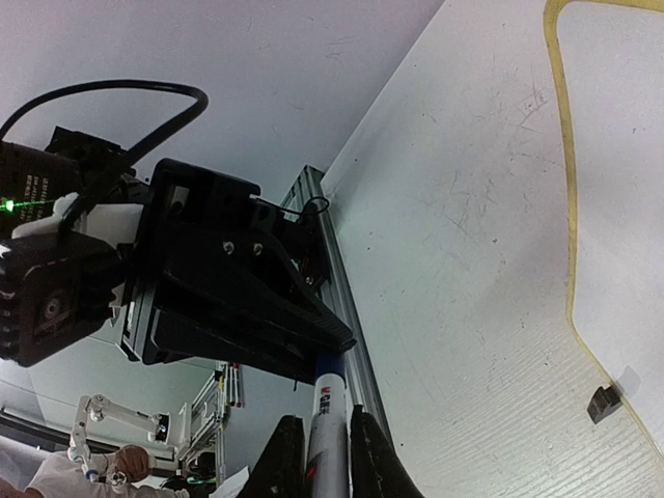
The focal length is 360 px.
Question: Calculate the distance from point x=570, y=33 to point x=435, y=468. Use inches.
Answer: about 13.2 in

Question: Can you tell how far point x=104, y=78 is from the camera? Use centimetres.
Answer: about 52.4 cm

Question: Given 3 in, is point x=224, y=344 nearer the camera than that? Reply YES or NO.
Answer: NO

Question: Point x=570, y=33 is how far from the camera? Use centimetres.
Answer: about 8.3 cm

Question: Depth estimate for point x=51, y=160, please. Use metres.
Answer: about 0.151 m

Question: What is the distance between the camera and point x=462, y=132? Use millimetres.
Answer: about 393 mm

